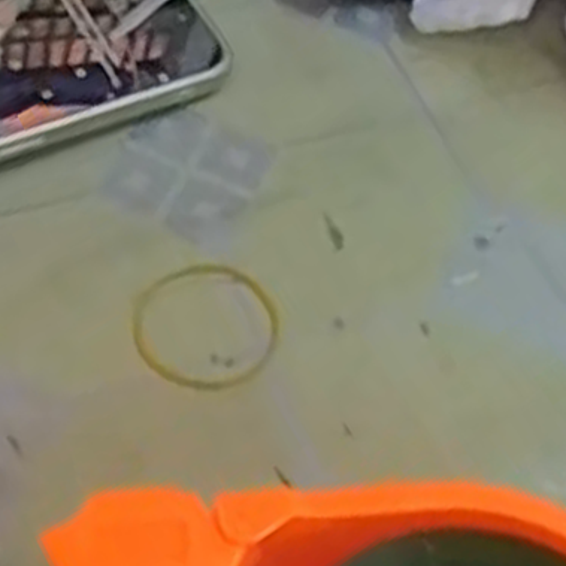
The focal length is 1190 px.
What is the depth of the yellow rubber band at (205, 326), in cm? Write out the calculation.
Endpoints: (130, 324), (281, 324)
Real size: about 5.0 cm
Size in the image = 281 - 130 = 151 px
Depth = focal length * real size / size in the image = 1190 * 5.0 / 151 = 39.4 cm
